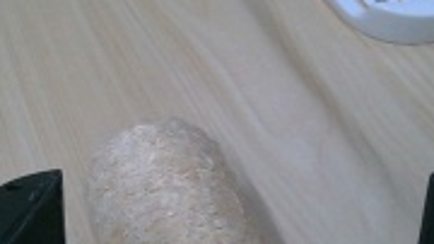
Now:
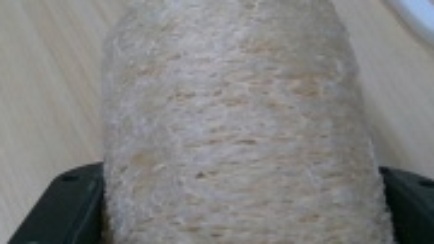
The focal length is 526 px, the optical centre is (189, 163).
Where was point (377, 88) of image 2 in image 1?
[316, 54]
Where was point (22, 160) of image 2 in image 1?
[75, 96]
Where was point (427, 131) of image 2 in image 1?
[348, 80]
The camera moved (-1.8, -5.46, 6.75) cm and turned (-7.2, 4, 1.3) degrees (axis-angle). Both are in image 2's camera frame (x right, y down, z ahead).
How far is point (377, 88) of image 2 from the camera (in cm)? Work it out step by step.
Match in image 1: (316, 54)
Lens distortion: small
Corrected for the turn = (316, 54) rotated by (7.2, -4, -1.3) degrees = (278, -18)
Shift in y = -18 - 88 = -106 px
Pixels from centre = -18 - 163 = -181 px
Depth = (focal length * move down - pixels from centre * move ahead) / shift = (526 * (-5.46) - (-181) * 6.75) / (-106) = (-2871.96 - (-1221.75)) / (-106) = -1650.21 / (-106) = 15.6 cm
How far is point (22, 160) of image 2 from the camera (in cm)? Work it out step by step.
Match in image 1: (75, 96)
Lens distortion: small
Corrected for the turn = (75, 96) rotated by (7.2, -4, -1.3) degrees = (30, 29)
Shift in y = 29 - 160 = -131 px
Pixels from centre = 29 - 163 = -134 px
Depth = (focal length * move down - pixels from centre * move ahead) / shift = (526 * (-5.46) - (-134) * 6.75) / (-131) = (-2871.96 - (-904.5)) / (-131) = -1967.46 / (-131) = 15.0 cm
